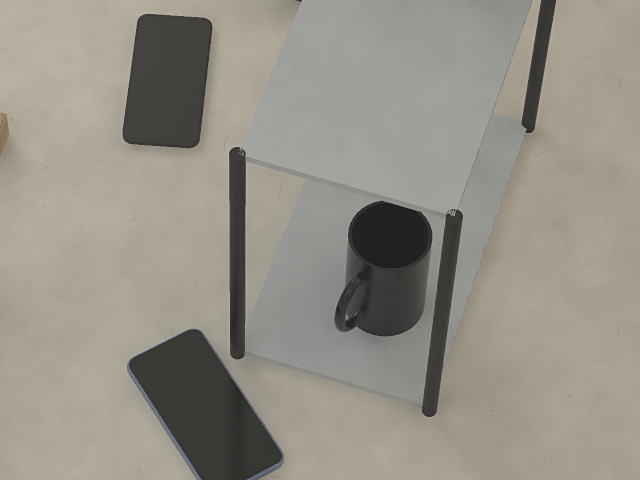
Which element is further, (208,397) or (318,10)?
(208,397)

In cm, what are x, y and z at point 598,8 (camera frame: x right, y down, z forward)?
(27.6, -22.9, 255.6)

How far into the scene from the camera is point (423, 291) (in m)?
2.310

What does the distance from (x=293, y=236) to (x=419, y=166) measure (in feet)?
1.152

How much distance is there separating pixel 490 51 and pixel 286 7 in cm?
46.0

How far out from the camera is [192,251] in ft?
7.842

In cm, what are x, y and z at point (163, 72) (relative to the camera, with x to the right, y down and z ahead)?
(-15.1, -16.2, 248.9)

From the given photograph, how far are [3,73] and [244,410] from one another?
0.442 meters

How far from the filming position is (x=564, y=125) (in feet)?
8.131

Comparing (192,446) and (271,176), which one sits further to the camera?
(271,176)

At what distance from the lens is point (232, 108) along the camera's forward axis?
2479mm

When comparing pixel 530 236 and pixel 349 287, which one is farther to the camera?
pixel 530 236

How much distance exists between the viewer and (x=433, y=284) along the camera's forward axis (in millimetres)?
2369

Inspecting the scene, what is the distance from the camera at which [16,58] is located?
2504 millimetres

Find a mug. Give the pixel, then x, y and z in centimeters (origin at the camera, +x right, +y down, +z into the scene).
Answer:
(380, 288), at (5.3, 4.3, 227.0)

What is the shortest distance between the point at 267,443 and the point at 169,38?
0.455m

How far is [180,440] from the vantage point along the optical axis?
89.55 inches

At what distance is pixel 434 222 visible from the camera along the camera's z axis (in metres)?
2.406
